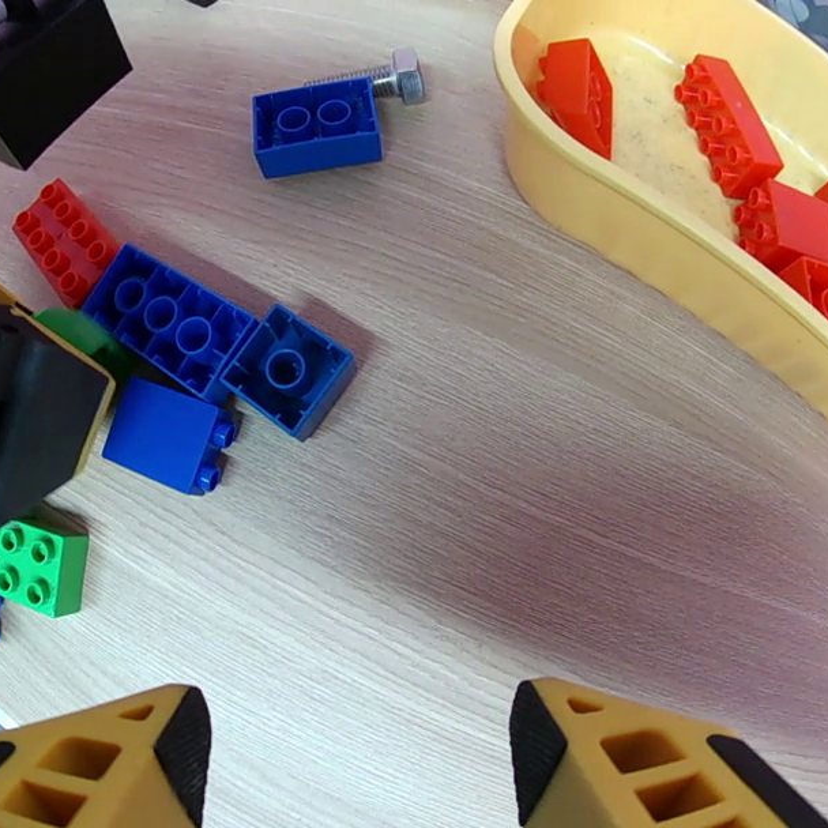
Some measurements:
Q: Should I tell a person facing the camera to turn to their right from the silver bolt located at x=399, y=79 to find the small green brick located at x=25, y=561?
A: yes
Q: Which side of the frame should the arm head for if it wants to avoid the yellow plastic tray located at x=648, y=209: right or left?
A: left
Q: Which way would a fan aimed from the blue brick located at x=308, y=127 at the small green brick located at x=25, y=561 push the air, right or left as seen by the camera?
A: left
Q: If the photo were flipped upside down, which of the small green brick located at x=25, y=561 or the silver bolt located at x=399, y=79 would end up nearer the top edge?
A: the small green brick
